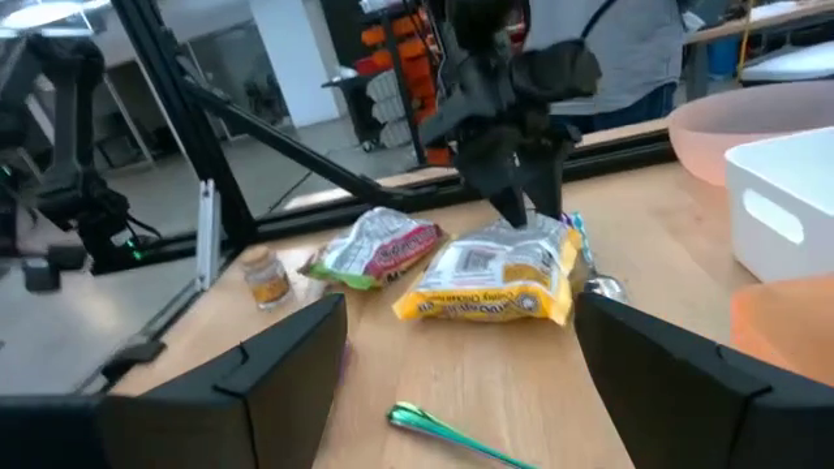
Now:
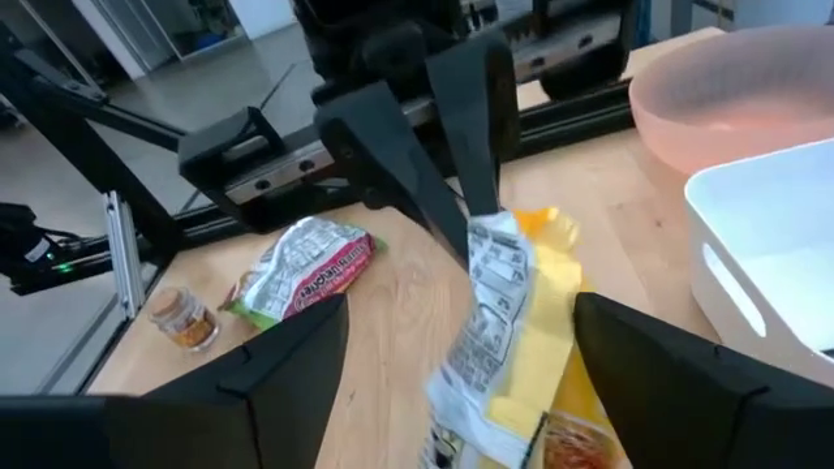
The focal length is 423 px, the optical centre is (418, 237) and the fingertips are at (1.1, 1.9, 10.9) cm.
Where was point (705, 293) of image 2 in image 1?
[743, 240]
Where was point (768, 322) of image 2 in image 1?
[807, 224]
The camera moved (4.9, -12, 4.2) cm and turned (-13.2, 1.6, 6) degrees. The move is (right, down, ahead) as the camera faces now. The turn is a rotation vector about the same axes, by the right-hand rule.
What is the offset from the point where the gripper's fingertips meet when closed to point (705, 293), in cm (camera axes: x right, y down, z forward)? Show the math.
Match in image 1: (743, 240)
Lens distortion: small
With the camera's turn undone = (743, 240) rotated by (13.2, -1.6, -6) degrees = (729, 108)
Disparity in y = 108 − 293 = -185 px
Pixels from centre = 108 − 237 = -129 px
Depth = (focal length × move down − pixels from centre × move ahead) / disparity = (423 × (-12) − (-129) × 4.2) / (-185) = (-5076 − (-541.8)) / (-185) = -4534.2 / (-185) = 24.5 cm
Right of the camera ≈ 16.8 cm
Down from the camera ≈ 3.3 cm
From the fingertips = (right, down, depth) − fingertips = (16.8, 3.3, 24.5) − (1.1, 1.9, 10.9) = (15.7, 1.4, 13.6) cm
Between the fingers? no
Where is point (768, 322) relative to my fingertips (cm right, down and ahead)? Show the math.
Match in image 1: (807, 224)
Lens distortion: small
With the camera's turn undone = (807, 224) rotated by (13.2, -1.6, -6) degrees = (794, 84)
Disparity in y = 84 − 322 = -238 px
Pixels from centre = 84 − 237 = -153 px
Depth = (focal length × move down − pixels from centre × move ahead) / disparity = (423 × (-12) − (-153) × 4.2) / (-238) = (-5076 − (-642.6)) / (-238) = -4433.4 / (-238) = 18.6 cm
Right of the camera ≈ 15.6 cm
Down from the camera ≈ 3.8 cm
From the fingertips = (right, down, depth) − fingertips = (15.6, 3.8, 18.6) − (1.1, 1.9, 10.9) = (14.5, 1.9, 7.7) cm
Between the fingers? no
